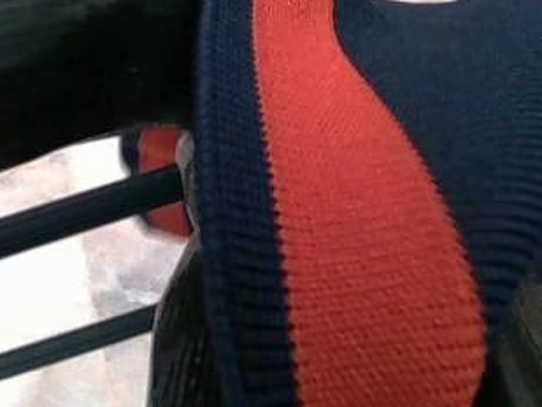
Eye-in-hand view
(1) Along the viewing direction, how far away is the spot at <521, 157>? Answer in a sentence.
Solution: The camera sees the spot at <521, 157> at a depth of 2.5 inches.
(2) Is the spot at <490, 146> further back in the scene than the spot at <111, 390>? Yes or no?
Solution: no
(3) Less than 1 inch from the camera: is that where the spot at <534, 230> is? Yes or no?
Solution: no
